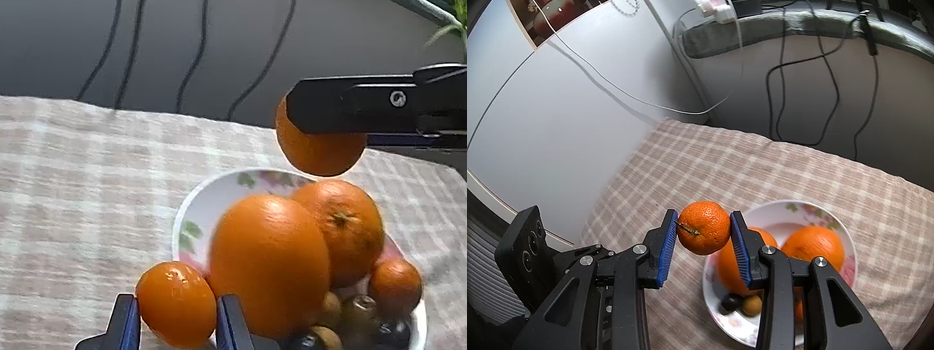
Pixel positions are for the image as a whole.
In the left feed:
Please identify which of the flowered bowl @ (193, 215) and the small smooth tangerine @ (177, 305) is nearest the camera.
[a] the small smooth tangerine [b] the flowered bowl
a
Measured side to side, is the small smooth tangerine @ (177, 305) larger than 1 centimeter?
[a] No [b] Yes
b
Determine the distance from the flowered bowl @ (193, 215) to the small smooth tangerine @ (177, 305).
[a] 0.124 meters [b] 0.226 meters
a
